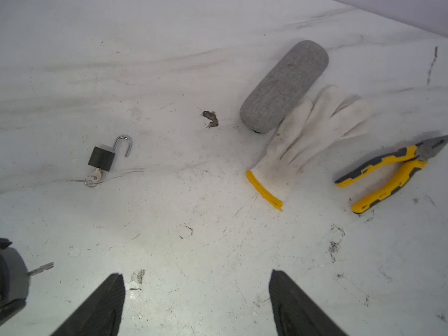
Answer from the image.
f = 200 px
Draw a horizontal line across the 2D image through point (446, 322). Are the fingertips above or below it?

above

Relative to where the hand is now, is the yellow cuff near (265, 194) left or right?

right

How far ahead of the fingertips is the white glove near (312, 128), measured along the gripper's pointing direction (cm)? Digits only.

22.2

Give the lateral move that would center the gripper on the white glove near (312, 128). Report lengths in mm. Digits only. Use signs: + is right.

177

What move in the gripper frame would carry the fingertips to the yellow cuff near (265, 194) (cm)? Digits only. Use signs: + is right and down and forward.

10.5, 7.1, 17.7

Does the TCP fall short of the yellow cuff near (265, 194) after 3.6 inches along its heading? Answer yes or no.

yes

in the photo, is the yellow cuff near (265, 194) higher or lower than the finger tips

higher

